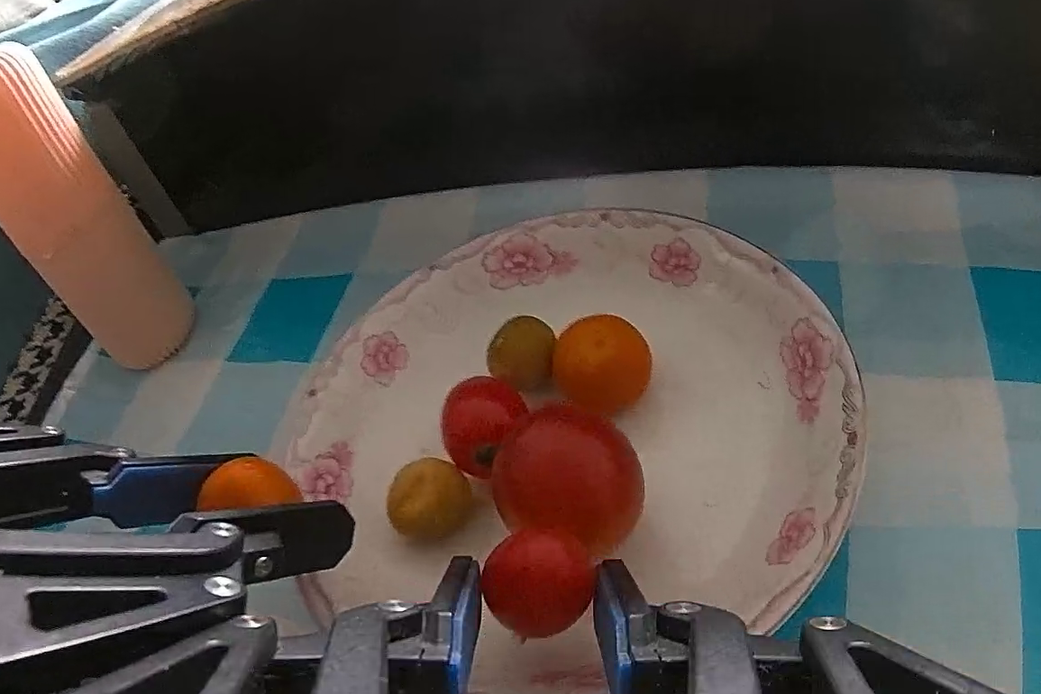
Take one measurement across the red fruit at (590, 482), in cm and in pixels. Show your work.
Physical size ~ 4.0 cm
Edges: (498, 453), (644, 500)
Size in the image = sqrt((644 - 498)**2 + (500 - 453)**2) = 153 px
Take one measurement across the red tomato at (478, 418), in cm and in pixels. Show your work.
Physical size ~ 2.9 cm
Edges: (453, 460), (501, 380)
Size in the image = sqrt((501 - 453)**2 + (460 - 380)**2) = 93 px
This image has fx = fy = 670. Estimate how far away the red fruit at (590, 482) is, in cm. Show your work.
Depth = focal length * physical size / size in the image = 670 * 4.0 / 153 = 17.5 cm
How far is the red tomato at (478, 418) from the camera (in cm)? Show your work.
Depth = focal length * physical size / size in the image = 670 * 2.9 / 93 = 20.9 cm
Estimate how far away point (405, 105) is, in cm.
28.2
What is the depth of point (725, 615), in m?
0.098
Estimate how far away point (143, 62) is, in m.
0.267
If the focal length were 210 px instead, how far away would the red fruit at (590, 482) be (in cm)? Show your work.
Depth = focal length * physical size / size in the image = 210 * 4.0 / 153 = 5.5 cm
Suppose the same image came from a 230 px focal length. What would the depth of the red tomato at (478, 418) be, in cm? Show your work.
Depth = focal length * physical size / size in the image = 230 * 2.9 / 93 = 7.2 cm
